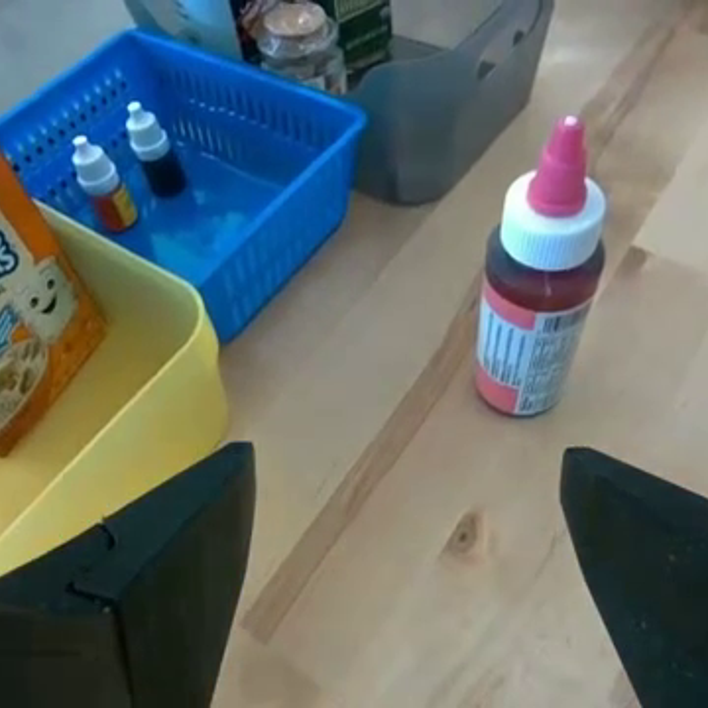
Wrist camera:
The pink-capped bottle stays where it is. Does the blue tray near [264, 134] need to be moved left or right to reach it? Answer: Right.
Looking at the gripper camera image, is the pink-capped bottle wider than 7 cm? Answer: No.
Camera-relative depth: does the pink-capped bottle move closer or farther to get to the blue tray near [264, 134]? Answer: Farther.
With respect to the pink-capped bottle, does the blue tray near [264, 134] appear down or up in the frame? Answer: Up.
